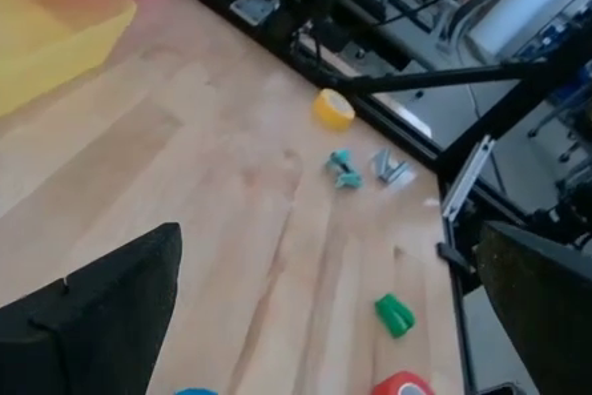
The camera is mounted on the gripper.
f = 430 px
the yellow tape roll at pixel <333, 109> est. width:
0.062 metres.
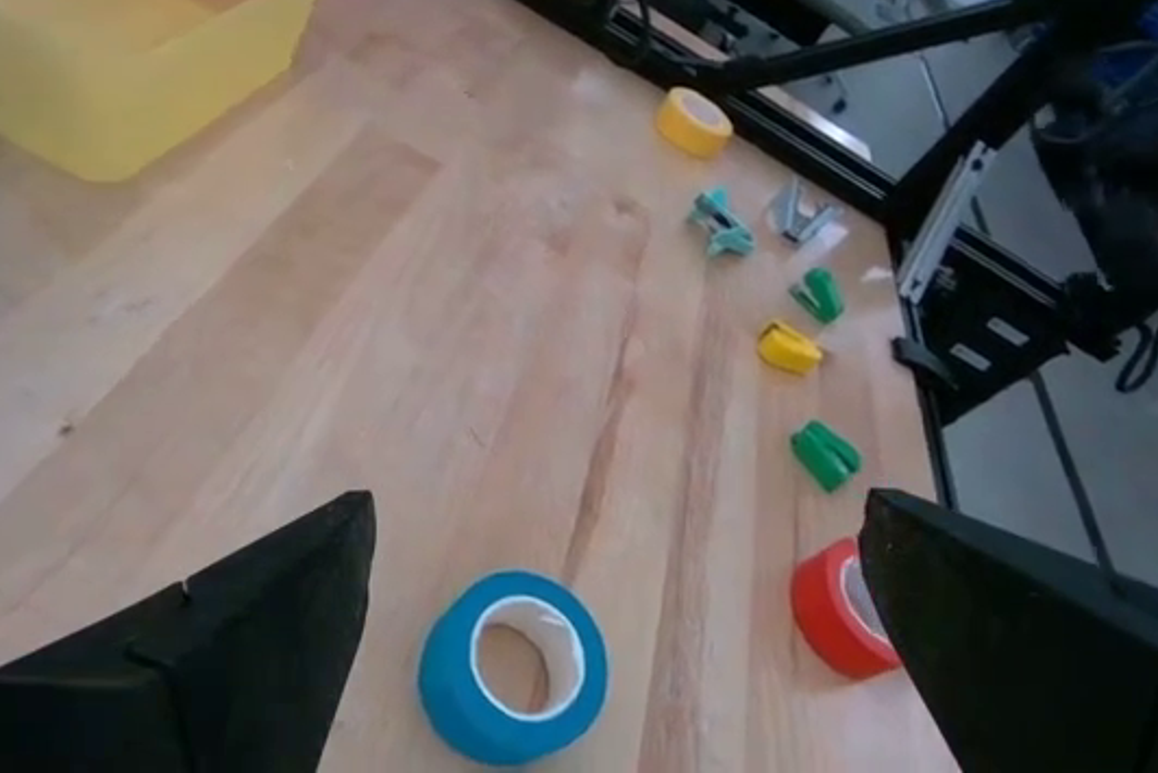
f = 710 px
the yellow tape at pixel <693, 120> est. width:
0.063 metres.
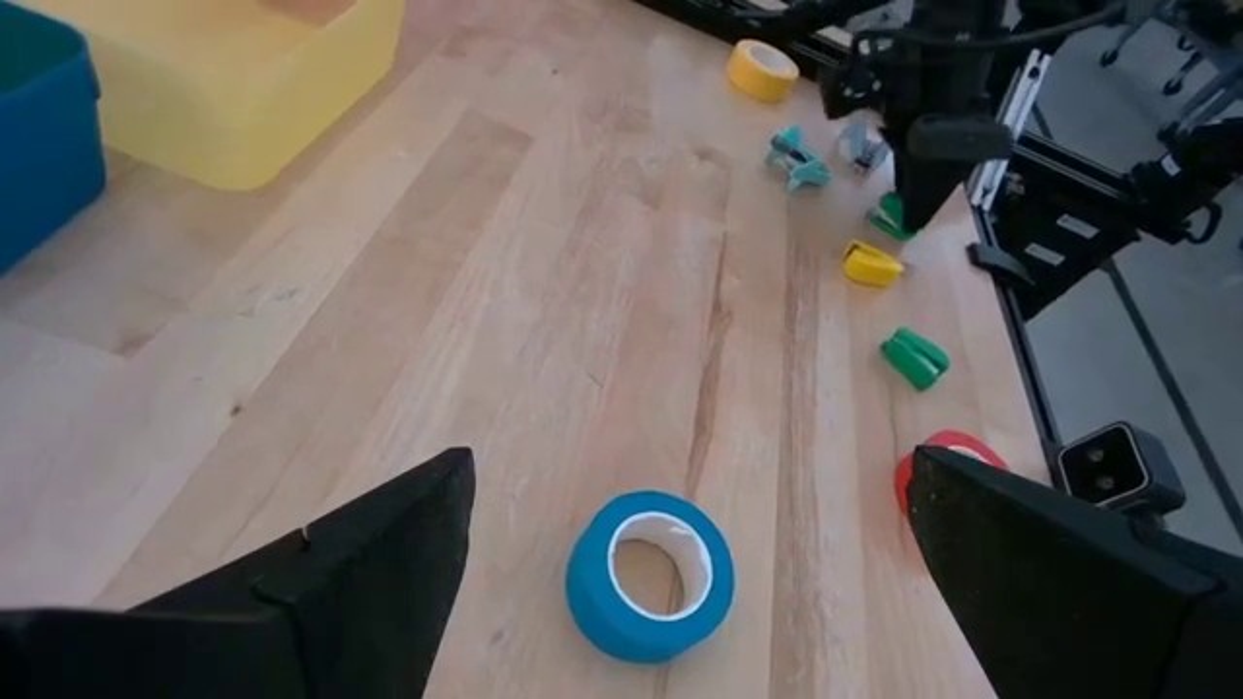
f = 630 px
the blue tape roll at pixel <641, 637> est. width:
0.064 metres.
